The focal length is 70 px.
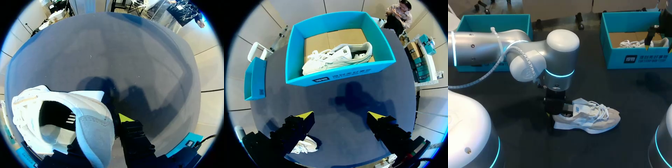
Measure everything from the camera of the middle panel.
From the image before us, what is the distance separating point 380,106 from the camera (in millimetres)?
314

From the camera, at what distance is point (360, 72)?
0.272m

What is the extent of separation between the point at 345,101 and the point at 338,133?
0.167 m

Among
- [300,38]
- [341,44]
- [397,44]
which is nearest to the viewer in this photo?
[341,44]

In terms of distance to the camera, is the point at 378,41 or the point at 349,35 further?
the point at 349,35

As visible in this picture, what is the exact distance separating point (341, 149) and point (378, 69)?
44.5 cm

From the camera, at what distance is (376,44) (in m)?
0.268

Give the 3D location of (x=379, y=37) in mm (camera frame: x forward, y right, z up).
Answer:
(226, 159, 199)

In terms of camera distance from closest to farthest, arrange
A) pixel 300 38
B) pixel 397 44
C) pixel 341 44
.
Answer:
pixel 341 44 → pixel 300 38 → pixel 397 44

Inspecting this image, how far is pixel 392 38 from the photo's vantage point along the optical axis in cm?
34.1

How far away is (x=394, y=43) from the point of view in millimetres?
338

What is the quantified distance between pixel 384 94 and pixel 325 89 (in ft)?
0.945

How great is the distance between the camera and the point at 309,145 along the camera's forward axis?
0.804 ft

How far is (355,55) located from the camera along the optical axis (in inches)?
11.33

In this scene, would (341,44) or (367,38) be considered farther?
(367,38)

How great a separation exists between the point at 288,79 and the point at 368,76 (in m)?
0.330

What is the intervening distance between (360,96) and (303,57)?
0.342 metres

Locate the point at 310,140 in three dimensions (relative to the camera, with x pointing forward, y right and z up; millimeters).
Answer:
(271, -152, -272)

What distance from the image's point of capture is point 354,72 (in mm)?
240

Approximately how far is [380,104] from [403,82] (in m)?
0.207

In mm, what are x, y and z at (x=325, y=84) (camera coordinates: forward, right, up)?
(326, -72, 8)
